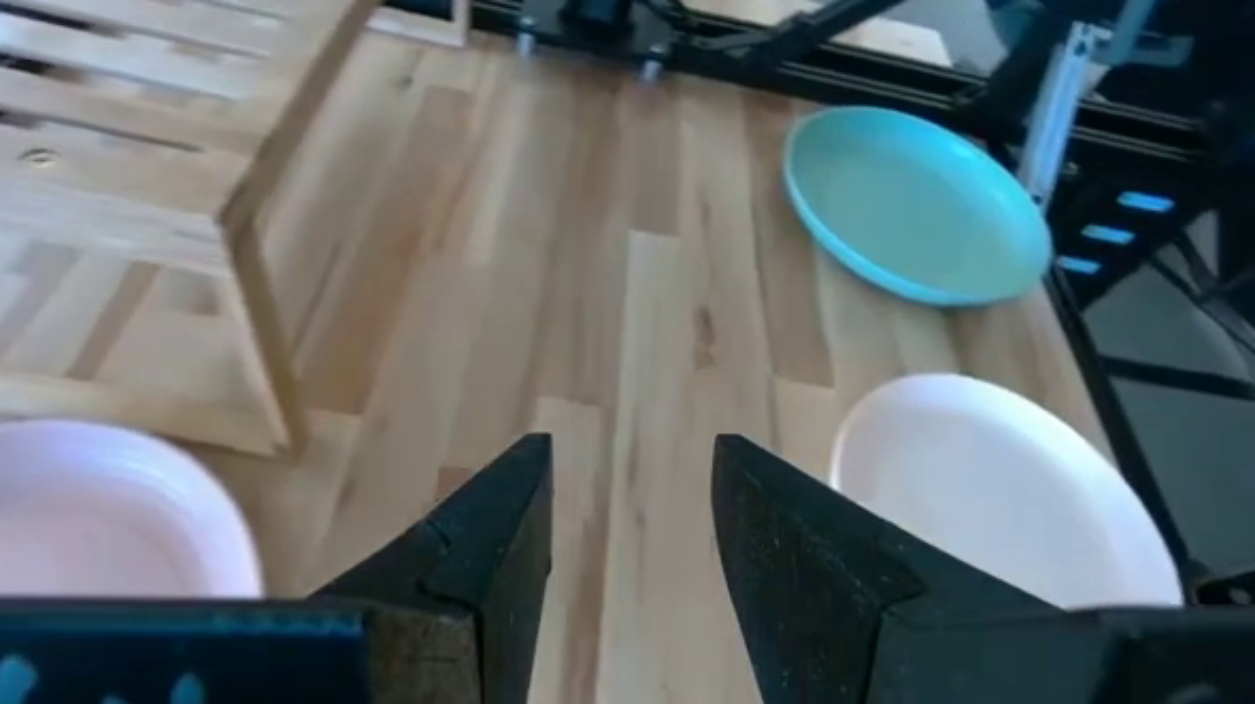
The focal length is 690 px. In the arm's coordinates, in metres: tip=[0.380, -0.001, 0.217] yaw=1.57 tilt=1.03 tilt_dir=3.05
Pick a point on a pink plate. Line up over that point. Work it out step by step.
Pink plate: pixel (47, 507)
Going straight down, the gripper lands: below the image
Gap right in the image ~ -0.218 m
Gap up in the image ~ 0.081 m
Image right, in the arm's axes = (cos(yaw), sin(yaw)) = (cos(1.57), sin(1.57)) = (0.001, 1.000)
Image up, in the arm's axes = (-sin(yaw), cos(yaw)) = (-1.000, 0.001)
Move = gap right * image right + gap up * image up = -0.218 * (0.001, 1.000) + 0.081 * (-1.000, 0.001) = (-0.081, -0.218) m
Target = tip + move = (0.380, -0.001) + (-0.081, -0.218) = (0.299, -0.219) m
Length of the move = sqrt((-0.081)**2 + (-0.218)**2) = 0.233 m
Lined up before the move (within 0.02 m)? 0.233 >= 0.02, so no
